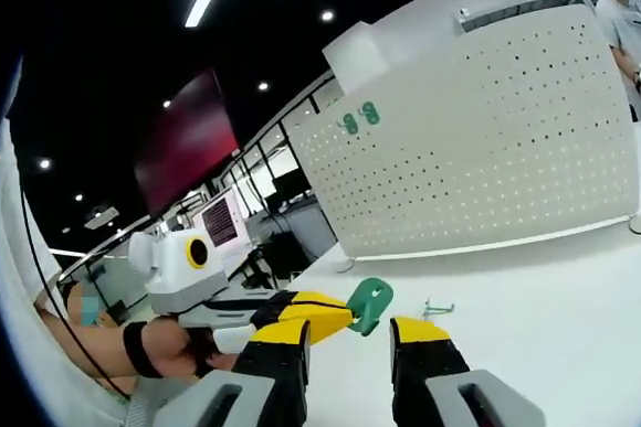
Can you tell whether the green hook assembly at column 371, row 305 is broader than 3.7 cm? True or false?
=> False
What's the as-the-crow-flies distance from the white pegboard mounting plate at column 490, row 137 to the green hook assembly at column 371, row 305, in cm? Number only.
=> 31.9
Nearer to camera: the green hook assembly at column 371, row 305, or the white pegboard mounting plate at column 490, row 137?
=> green hook assembly
